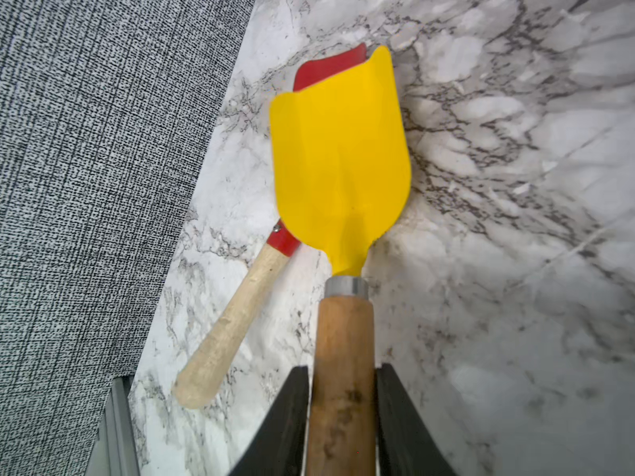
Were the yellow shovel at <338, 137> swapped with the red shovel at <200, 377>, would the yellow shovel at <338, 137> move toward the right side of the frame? no
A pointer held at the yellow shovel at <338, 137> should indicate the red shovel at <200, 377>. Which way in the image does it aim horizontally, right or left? left
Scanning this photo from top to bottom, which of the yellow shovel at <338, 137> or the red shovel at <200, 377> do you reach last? the red shovel
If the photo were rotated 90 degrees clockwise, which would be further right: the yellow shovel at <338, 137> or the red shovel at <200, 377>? the yellow shovel
